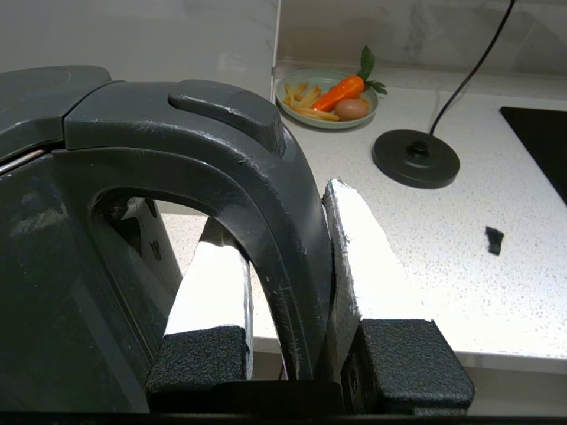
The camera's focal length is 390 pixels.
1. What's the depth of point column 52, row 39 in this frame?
The distance from the camera to point column 52, row 39 is 36.0 centimeters.
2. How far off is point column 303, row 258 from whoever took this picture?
The range from the camera to point column 303, row 258 is 8.8 centimeters.
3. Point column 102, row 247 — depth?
Point column 102, row 247 lies at roughly 10.7 centimeters from the camera.
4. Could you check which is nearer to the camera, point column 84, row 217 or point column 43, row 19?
Of point column 84, row 217 and point column 43, row 19, the camera is closer to point column 84, row 217.
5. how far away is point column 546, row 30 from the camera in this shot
Point column 546, row 30 is at a depth of 78.7 centimeters.
